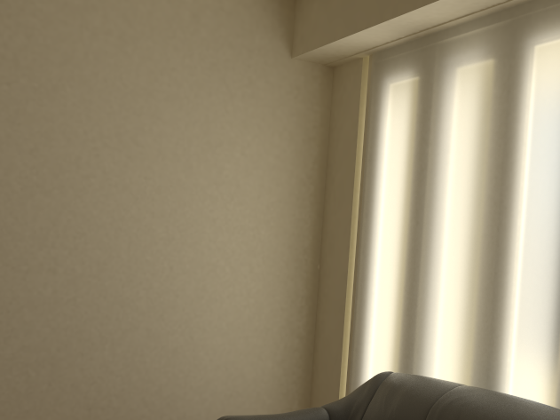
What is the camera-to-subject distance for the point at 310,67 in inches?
196

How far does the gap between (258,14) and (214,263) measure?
1.52 m

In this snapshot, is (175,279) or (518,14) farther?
(175,279)

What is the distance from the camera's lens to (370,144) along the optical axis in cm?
454

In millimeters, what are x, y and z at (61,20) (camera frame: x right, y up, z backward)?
(-1175, 1014, -4294)

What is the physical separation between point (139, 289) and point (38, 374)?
717 mm

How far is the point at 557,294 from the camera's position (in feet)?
10.4

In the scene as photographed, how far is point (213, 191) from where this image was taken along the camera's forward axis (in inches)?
184

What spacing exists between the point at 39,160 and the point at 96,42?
28.6 inches

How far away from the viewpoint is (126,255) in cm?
444

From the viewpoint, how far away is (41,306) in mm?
4226

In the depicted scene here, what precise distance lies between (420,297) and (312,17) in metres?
1.80

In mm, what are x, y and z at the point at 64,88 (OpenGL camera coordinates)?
(-1167, 656, -4296)

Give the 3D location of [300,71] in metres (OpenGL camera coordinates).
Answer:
(0.13, 0.86, -4.94)

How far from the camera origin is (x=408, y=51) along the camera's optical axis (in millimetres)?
4277

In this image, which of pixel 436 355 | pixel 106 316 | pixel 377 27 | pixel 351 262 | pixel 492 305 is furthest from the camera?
pixel 351 262

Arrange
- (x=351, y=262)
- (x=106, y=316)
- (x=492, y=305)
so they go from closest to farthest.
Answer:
(x=492, y=305)
(x=106, y=316)
(x=351, y=262)

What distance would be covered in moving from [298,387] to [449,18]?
2.41m

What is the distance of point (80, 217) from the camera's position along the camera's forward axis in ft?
14.2

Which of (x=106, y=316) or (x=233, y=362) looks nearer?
(x=106, y=316)

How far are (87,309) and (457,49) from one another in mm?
2391

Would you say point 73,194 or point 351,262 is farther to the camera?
point 351,262

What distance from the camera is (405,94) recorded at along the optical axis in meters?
4.27
